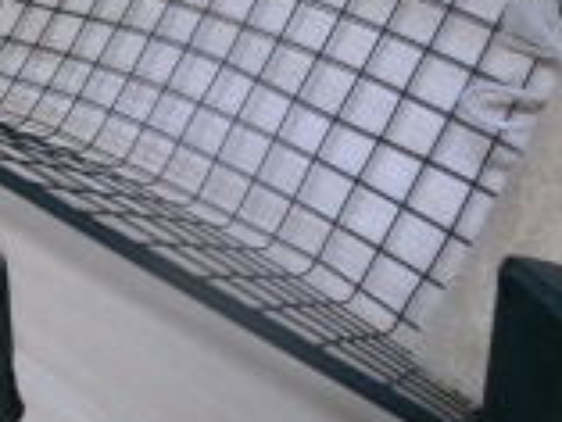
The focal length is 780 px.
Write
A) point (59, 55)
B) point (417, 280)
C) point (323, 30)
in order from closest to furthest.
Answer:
point (417, 280)
point (323, 30)
point (59, 55)

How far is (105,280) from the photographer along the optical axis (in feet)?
0.748

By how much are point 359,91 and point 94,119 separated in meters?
0.082

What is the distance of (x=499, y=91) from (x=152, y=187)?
9.8 cm

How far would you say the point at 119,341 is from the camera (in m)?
0.223

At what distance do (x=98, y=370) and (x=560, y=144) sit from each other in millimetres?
141

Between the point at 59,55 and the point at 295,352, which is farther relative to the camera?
the point at 59,55

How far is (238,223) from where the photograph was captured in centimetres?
22.0

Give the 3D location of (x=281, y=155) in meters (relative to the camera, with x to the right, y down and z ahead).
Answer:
(-0.001, -0.015, 0.220)

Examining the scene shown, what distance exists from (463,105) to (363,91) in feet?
0.087

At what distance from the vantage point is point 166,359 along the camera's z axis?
0.218 meters

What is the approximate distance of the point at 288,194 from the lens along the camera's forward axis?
21.6cm

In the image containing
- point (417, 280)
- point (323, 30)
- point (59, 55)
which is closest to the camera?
point (417, 280)

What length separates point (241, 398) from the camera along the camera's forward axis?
21.0cm

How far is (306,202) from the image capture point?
0.216m

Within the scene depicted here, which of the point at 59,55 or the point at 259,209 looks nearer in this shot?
the point at 259,209

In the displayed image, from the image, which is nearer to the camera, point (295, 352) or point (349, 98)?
point (295, 352)

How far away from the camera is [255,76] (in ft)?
0.745

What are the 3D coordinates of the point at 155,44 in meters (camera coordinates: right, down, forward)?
(-0.039, -0.051, 0.239)

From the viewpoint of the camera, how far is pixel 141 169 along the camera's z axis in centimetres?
23.2

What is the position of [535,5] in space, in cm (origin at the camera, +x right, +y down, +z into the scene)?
(6.3, -5.1, 20.8)

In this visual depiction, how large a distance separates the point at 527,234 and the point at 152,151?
12.3 cm
